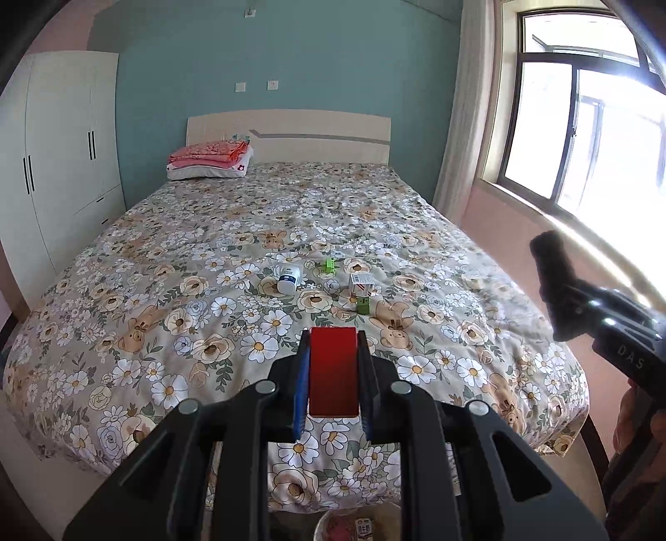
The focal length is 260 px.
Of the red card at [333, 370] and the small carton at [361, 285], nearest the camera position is the red card.
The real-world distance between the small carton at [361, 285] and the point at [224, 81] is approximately 214.5 centimeters.
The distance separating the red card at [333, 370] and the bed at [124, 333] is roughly 61.5 centimeters.
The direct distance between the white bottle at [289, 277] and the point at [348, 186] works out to 108.9 centimeters.
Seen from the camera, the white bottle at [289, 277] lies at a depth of 61.7 centimeters.
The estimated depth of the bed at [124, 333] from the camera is 44.2 centimeters.
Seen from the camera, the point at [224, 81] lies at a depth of 153.1 centimeters.
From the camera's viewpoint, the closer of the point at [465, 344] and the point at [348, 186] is the point at [465, 344].
